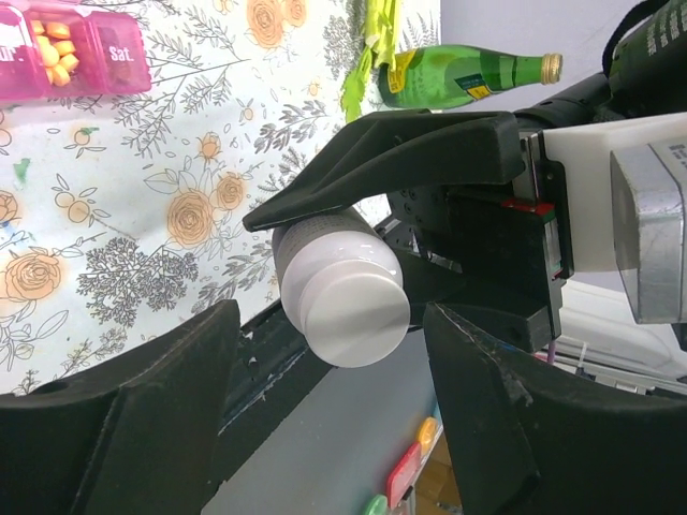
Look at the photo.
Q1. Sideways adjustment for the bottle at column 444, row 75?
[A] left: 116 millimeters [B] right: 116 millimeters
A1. [B]

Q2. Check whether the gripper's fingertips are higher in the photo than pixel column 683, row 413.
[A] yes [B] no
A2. [A]

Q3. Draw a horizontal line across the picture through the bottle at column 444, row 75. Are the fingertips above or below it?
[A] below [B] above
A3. [A]

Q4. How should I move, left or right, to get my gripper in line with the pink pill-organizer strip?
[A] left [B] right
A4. [A]

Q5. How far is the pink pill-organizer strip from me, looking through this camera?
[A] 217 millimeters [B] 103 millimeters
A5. [A]

